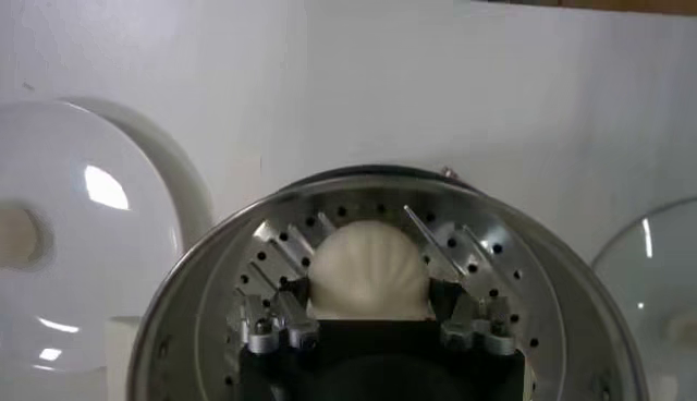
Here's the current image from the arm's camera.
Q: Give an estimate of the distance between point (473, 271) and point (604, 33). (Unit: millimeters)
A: 306 mm
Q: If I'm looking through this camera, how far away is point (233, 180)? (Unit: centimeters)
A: 40.9 cm
